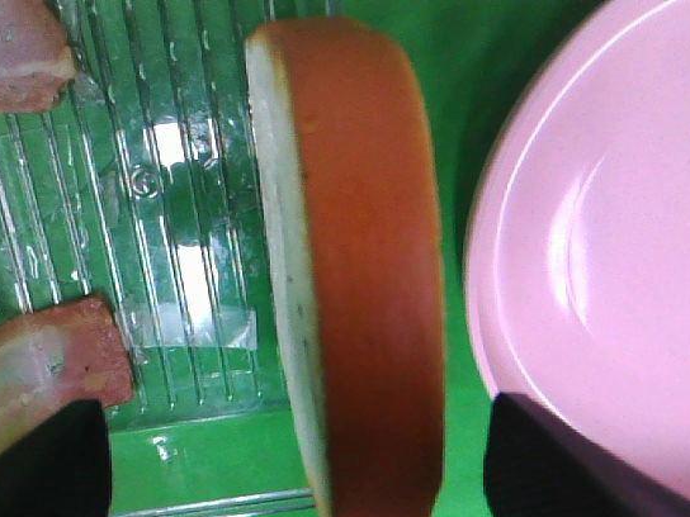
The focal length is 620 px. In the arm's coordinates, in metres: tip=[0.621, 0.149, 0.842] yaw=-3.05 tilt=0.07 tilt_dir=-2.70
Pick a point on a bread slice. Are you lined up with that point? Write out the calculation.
Bread slice: pixel (344, 148)
Going straight down, the gripper lands at: (272, 266)
Gap right in the picture: about 0.004 m
Gap up in the picture: about 0.059 m
Picture right, in the arm's axes = (cos(yaw), sin(yaw)) = (cos(-3.05), sin(-3.05)) = (-0.996, -0.091)
Picture up, in the arm's axes = (-sin(yaw), cos(yaw)) = (0.091, -0.996)
Move = gap right * picture right + gap up * picture up = 0.004 * (-0.996, -0.091) + 0.059 * (0.091, -0.996) = (0.001, -0.059) m
Goal = tip + move = (0.621, 0.149) + (0.001, -0.059) = (0.622, 0.090) m
Distance to move = sqrt(0.001^2 + (-0.059)^2) = 0.059 m
Lined up (within 0.02 m)? 0.059 >= 0.02, so no
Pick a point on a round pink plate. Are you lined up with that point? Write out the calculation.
Round pink plate: pixel (586, 252)
Going straight down, the gripper lands at: (272, 266)
Gap right in the picture: about 0.111 m
Gap up in the picture: about 0.007 m
Picture right, in the arm's axes = (cos(yaw), sin(yaw)) = (cos(-3.05), sin(-3.05)) = (-0.996, -0.091)
Picture up, in the arm's axes = (-sin(yaw), cos(yaw)) = (0.091, -0.996)
Move = gap right * picture right + gap up * picture up = 0.111 * (-0.996, -0.091) + 0.007 * (0.091, -0.996) = (-0.110, -0.017) m
Goal = tip + move = (0.621, 0.149) + (-0.110, -0.017) = (0.511, 0.132) m
Distance to move = sqrt((-0.110)^2 + (-0.017)^2) = 0.111 m
Lined up (within 0.02 m)? 0.111 >= 0.02, so no
